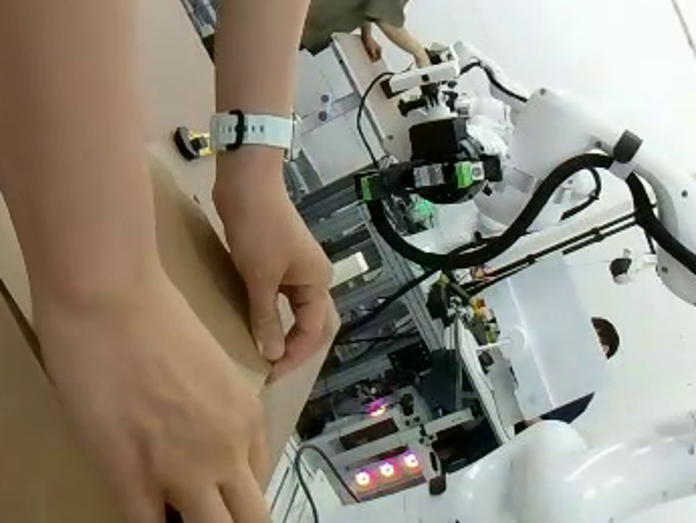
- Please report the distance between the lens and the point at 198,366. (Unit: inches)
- Close to 12.1 inches.
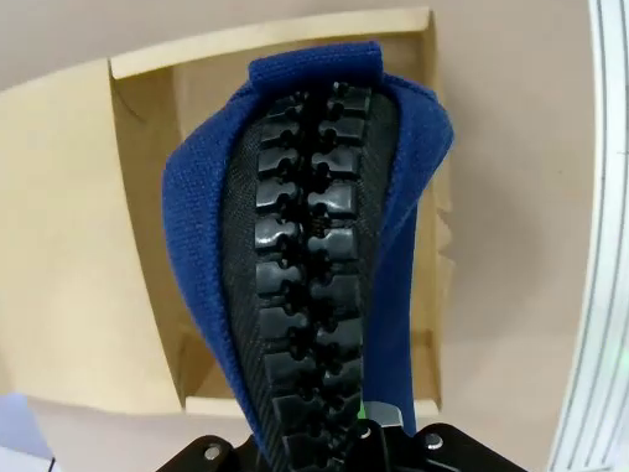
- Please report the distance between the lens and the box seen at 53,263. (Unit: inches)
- Close to 10.6 inches.
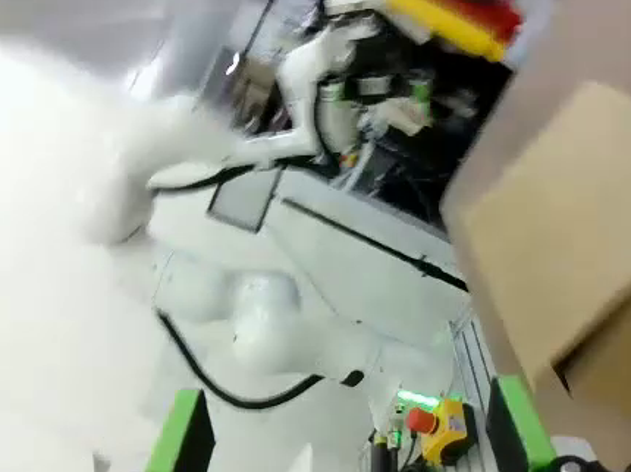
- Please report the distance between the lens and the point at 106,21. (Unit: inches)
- Close to 114.1 inches.
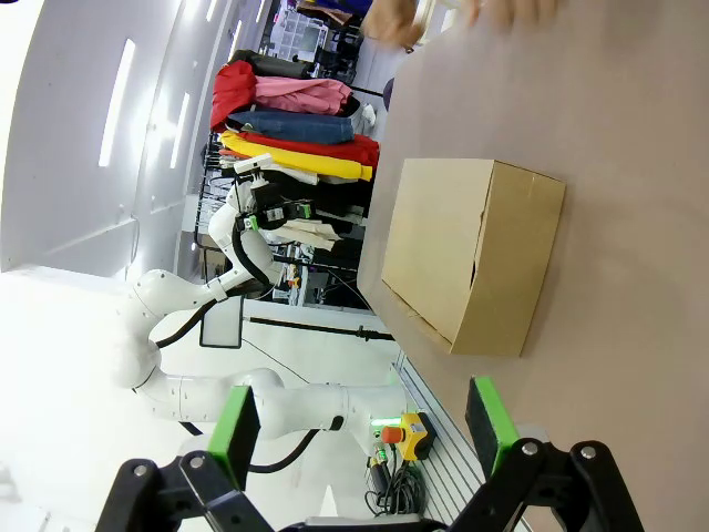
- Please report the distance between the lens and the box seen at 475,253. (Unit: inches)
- Close to 13.3 inches.
